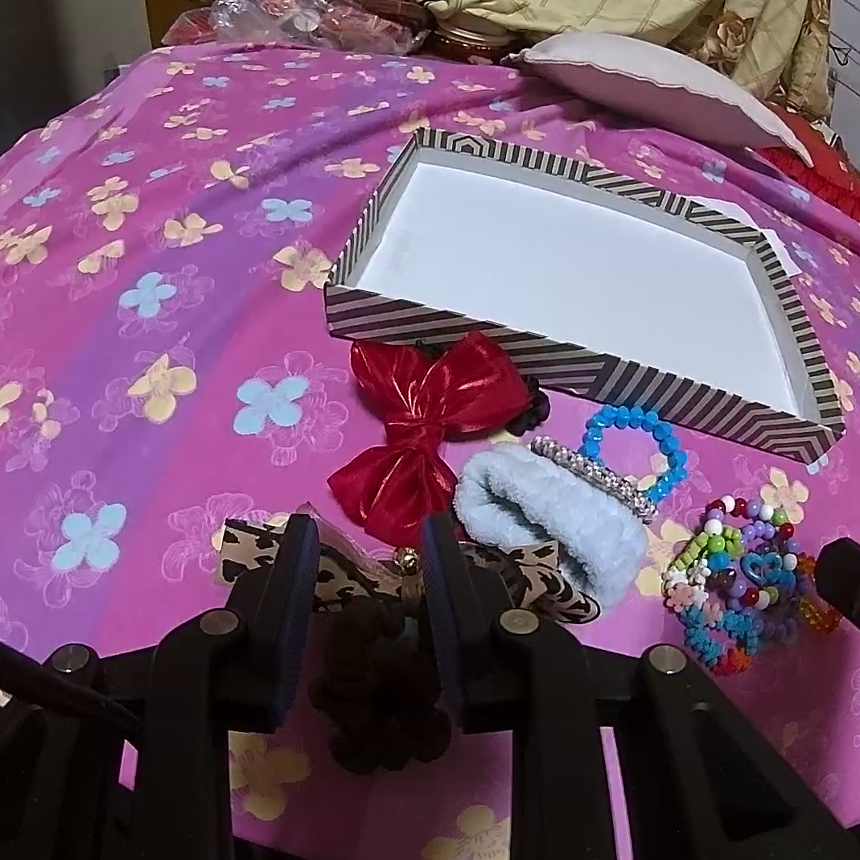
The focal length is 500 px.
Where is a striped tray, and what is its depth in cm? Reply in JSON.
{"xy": [574, 349], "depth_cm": 22.4}
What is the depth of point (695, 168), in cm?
46.5
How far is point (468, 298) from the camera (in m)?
0.294
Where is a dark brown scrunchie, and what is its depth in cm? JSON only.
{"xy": [380, 707], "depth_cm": 14.3}
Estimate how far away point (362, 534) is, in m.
0.206
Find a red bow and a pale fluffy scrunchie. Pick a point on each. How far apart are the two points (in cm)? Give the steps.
Red bow: at (429, 409), depth ≈ 22.2 cm
Pale fluffy scrunchie: at (549, 526), depth ≈ 16.2 cm
Difference in the image plane ≈ 5.4 cm
Depth difference = 22.2 - 16.2 = 6.0 cm
Distance = sqrt(difference in the image plane^2 + depth difference^2) = sqrt(5.4^2 + 6.0^2) = 8.1 cm
